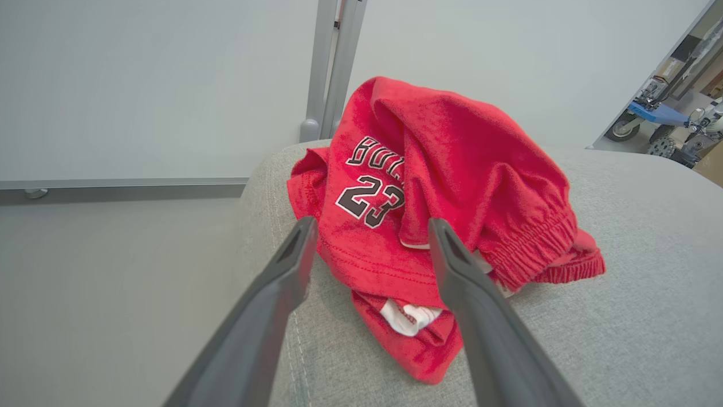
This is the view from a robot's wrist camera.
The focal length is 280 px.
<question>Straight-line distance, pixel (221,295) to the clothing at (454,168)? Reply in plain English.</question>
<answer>~51.1 centimetres</answer>
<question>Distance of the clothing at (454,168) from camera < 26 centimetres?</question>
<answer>yes</answer>
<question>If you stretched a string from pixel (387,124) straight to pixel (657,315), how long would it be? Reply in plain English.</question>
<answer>Around 28.7 centimetres, point to point.</answer>
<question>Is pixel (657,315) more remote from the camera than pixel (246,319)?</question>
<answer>yes</answer>
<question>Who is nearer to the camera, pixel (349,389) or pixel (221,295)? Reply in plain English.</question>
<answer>Pixel (349,389) is closer.</answer>
